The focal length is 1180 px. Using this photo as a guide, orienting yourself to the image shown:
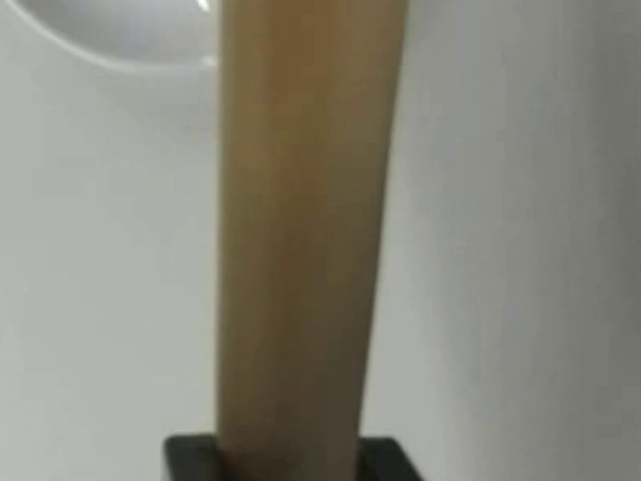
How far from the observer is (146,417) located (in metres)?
0.339

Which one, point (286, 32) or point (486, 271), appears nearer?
point (286, 32)

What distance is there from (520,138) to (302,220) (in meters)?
0.213

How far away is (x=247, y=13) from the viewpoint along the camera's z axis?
13.0 cm

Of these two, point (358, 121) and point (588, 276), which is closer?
point (358, 121)

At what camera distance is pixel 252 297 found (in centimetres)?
14.3

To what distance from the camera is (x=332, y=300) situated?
144mm

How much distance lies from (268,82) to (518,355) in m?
0.231

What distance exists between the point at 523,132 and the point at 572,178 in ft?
0.062

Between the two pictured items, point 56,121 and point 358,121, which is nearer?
point 358,121

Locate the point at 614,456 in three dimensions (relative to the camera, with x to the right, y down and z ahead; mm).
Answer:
(82, 62, 355)

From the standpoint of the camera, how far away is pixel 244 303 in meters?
0.144

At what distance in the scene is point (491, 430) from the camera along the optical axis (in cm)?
35.0

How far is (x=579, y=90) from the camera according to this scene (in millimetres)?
343

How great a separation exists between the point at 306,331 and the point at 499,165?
20.7 cm

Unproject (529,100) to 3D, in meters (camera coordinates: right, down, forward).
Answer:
(0.054, -0.037, 0.342)

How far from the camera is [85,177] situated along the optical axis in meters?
0.331

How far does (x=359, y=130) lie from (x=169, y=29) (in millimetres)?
197

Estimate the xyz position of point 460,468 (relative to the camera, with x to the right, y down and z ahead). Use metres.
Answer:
(0.040, 0.066, 0.350)

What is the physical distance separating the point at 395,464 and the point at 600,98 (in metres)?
0.207

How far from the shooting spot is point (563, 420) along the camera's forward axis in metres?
0.352
